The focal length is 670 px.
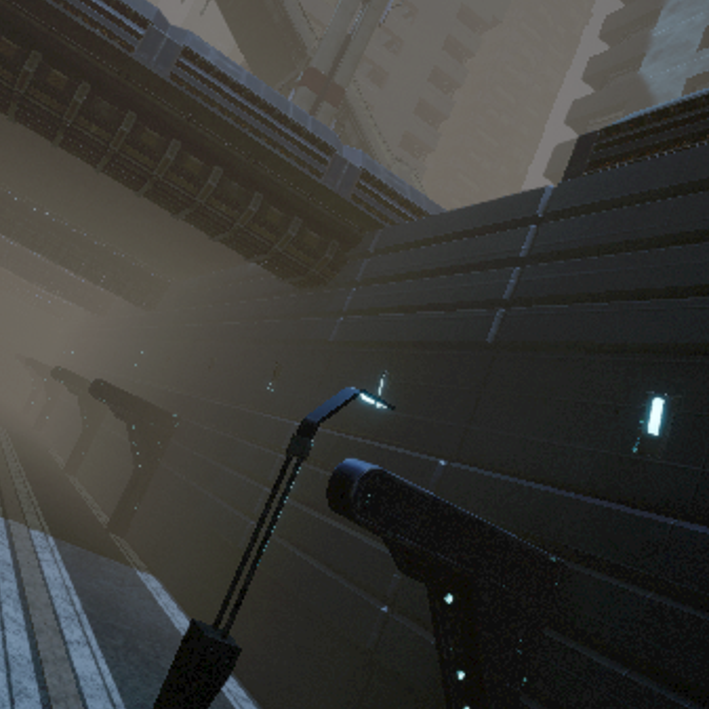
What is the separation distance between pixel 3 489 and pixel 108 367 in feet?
66.0

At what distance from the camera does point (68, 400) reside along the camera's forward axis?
46585mm

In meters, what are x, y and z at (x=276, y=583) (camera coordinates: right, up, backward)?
(-1.91, -5.24, -15.69)

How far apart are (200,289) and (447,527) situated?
2485 centimetres

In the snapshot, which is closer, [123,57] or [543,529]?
[543,529]

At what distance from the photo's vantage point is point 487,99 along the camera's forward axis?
80.9 m

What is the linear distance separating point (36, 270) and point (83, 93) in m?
35.2

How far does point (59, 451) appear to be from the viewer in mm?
41638

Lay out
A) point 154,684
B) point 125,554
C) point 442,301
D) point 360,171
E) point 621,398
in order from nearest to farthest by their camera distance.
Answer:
point 621,398
point 154,684
point 442,301
point 360,171
point 125,554

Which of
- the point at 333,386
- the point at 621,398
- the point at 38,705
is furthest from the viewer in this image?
the point at 333,386

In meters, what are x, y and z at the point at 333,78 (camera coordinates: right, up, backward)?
(-1.18, 13.10, -31.58)

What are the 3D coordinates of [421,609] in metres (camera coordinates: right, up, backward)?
(0.98, -4.17, -11.74)

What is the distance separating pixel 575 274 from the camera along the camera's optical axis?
1260cm

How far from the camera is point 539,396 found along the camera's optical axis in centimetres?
1224

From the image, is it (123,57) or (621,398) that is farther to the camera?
(123,57)

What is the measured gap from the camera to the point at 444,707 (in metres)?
10.6

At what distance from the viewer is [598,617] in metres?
9.46

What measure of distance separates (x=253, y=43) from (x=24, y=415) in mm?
41033

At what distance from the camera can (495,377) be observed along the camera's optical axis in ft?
43.6

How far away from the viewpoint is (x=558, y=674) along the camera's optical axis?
9512 millimetres

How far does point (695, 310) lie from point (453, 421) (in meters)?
4.66

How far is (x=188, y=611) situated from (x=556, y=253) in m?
13.2

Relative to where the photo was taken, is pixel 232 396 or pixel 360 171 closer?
pixel 360 171
